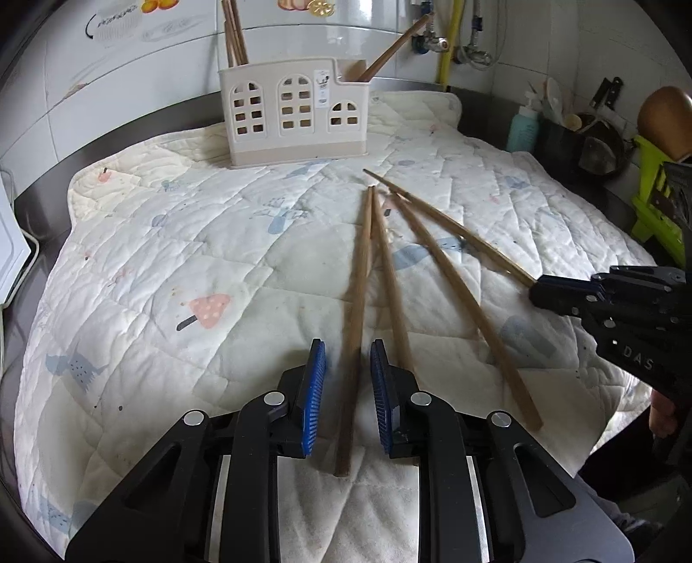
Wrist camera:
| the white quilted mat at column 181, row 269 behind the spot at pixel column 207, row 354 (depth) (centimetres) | 4.6 |
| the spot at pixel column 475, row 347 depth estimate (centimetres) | 13.0 |
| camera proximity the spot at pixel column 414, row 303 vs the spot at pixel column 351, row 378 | spot at pixel column 351, row 378 |
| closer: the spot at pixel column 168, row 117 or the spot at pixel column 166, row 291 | spot at pixel column 166, row 291 |
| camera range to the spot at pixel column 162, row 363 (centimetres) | 11.6 |
